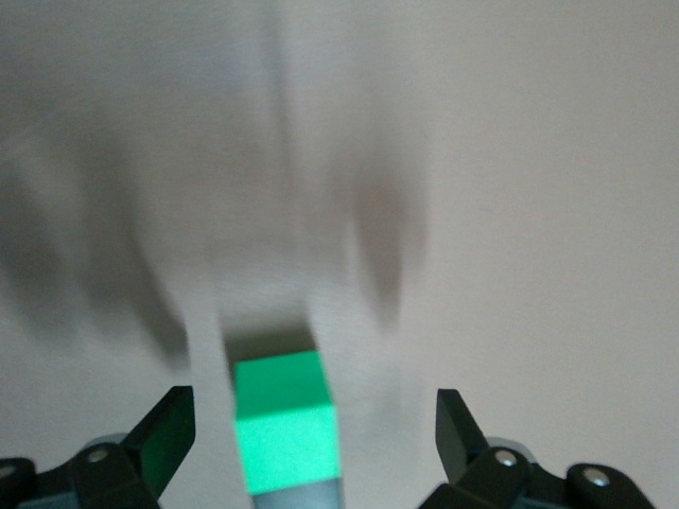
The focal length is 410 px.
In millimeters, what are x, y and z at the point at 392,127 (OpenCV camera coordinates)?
(17, -46, 145)

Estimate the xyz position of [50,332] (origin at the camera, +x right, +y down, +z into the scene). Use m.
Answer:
(-0.104, 0.026, 0.145)

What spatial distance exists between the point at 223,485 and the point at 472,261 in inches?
5.85

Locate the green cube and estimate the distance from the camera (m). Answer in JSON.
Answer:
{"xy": [284, 425], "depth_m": 0.132}

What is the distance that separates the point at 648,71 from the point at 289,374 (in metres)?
0.179

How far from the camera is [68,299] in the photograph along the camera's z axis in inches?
5.59

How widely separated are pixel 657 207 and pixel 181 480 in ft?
0.795

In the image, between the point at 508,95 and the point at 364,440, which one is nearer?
the point at 508,95

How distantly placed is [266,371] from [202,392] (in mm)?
33

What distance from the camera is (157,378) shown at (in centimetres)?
15.9

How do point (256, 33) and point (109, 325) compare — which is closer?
point (256, 33)

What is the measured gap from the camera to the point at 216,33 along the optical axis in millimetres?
124

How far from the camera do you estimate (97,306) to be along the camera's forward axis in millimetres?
145

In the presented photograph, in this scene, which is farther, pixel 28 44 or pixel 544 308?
pixel 544 308

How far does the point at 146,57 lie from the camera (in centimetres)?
12.2

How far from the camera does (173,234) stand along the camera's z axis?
0.142 metres

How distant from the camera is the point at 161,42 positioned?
0.121 metres

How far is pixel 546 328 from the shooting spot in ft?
0.630
